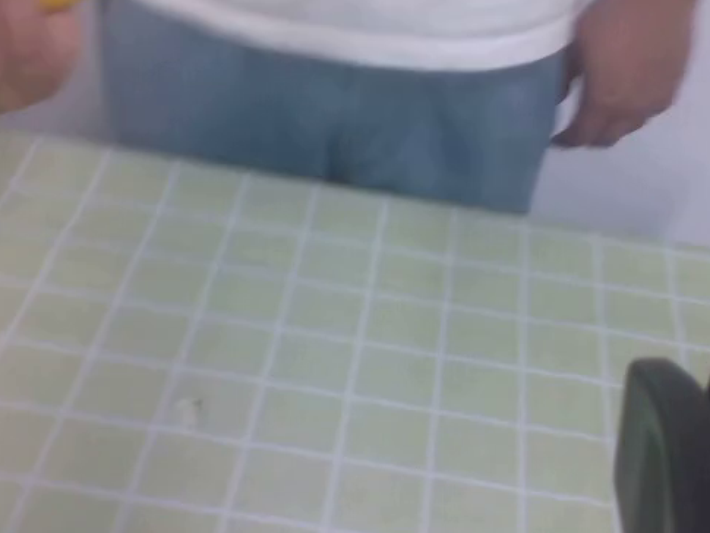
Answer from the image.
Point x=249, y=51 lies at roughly 62.0 centimeters from the camera.
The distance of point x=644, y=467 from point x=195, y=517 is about 38.0 centimeters.
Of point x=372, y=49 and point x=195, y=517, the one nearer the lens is point x=195, y=517.
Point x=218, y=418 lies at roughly 49.8 centimeters from the camera.
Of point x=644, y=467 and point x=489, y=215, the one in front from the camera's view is point x=644, y=467.
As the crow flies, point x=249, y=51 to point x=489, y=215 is 21.2 centimeters.
